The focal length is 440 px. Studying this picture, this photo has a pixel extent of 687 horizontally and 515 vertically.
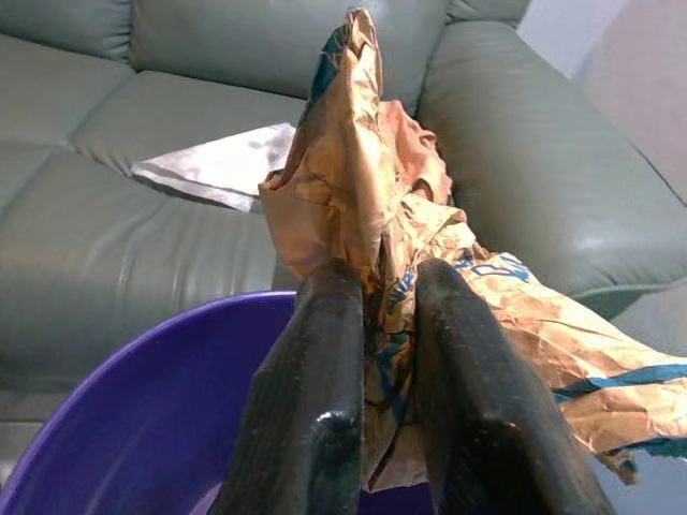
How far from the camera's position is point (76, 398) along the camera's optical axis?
0.23 m

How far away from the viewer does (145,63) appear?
2.593 feet

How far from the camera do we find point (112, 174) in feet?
1.77

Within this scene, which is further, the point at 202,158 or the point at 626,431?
the point at 202,158

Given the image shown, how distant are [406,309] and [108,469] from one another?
26.3 cm

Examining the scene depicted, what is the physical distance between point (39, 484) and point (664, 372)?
0.26m

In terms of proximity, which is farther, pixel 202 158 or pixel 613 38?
pixel 613 38

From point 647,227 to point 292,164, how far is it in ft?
1.74

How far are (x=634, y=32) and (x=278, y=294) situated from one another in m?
1.15

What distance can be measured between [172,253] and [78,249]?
9.2cm

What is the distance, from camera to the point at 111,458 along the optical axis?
26.1cm

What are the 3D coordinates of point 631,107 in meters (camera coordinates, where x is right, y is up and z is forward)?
(0.659, 0.325, 0.981)

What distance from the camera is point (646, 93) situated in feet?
3.11

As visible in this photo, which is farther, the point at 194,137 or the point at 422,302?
the point at 194,137

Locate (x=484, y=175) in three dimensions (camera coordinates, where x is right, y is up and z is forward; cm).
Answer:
(19.7, 10.4, 59.8)

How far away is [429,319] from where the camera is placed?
0.07m

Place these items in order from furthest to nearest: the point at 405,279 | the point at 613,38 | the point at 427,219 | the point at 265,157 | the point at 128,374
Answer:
the point at 613,38, the point at 265,157, the point at 128,374, the point at 427,219, the point at 405,279

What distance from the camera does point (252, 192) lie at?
1.917ft

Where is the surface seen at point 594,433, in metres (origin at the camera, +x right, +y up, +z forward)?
(0.044, -0.032, 0.076)

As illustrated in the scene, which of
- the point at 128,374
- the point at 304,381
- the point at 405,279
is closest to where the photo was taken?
the point at 304,381

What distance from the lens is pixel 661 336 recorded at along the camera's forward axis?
0.84m

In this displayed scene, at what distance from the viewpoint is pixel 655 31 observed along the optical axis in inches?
37.47

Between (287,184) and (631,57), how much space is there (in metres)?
1.21
